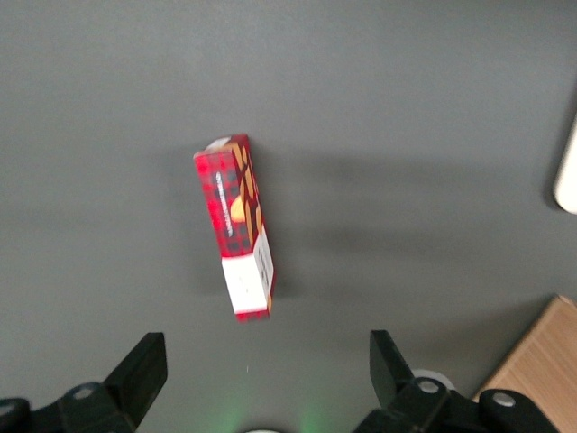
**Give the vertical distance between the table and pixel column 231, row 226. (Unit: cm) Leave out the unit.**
10.3

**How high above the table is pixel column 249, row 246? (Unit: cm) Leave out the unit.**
10.2

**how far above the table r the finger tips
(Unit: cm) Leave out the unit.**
32.6

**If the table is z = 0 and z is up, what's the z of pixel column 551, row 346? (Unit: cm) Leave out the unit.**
4.5

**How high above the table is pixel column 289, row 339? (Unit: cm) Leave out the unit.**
0.0

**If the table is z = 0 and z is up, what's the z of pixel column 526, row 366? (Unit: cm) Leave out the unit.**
3.8

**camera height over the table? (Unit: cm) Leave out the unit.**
45.6

